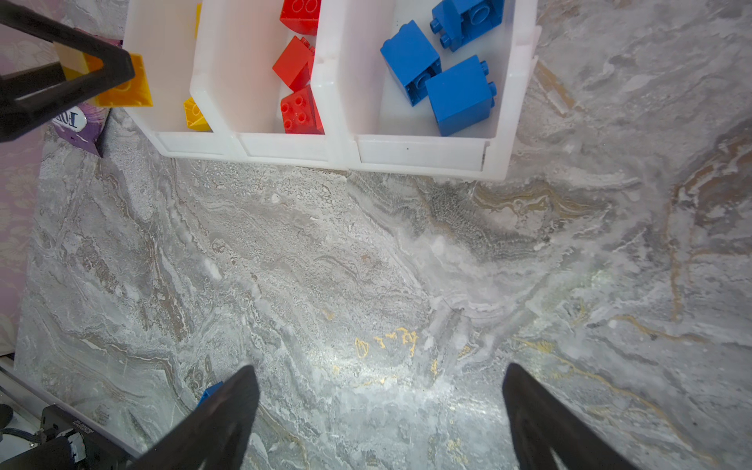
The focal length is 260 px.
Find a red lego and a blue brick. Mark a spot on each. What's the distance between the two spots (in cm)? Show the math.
Red lego: at (293, 67), depth ≈ 26.0 cm
Blue brick: at (411, 56), depth ≈ 19.9 cm
Difference in the image plane ≈ 11.1 cm
Depth difference = 26.0 - 19.9 = 6.1 cm
Distance = sqrt(difference in the image plane^2 + depth difference^2) = sqrt(11.1^2 + 6.1^2) = 12.7 cm
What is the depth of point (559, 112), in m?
0.194
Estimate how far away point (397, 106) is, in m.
0.236
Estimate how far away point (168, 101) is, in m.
0.294
